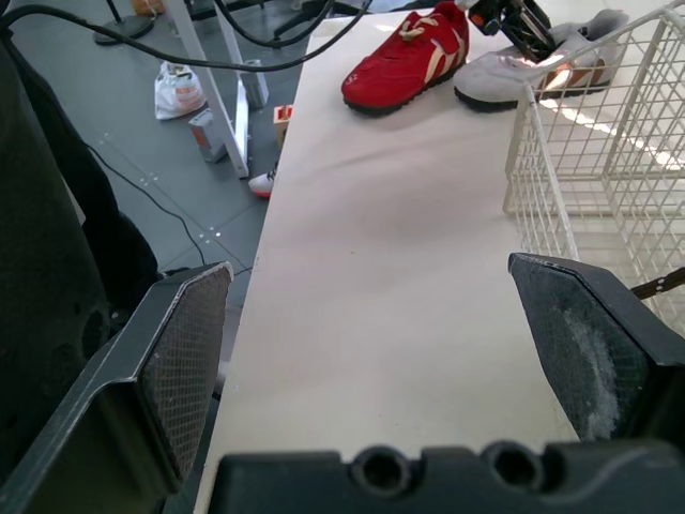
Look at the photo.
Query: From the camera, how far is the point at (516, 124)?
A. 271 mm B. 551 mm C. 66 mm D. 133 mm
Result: A
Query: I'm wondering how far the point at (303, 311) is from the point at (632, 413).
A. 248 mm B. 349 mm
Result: A
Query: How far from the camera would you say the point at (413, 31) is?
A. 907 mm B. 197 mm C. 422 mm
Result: C
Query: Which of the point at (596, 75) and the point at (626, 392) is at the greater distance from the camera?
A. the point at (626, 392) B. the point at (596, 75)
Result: B
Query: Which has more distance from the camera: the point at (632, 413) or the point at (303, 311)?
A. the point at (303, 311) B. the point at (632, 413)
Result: A
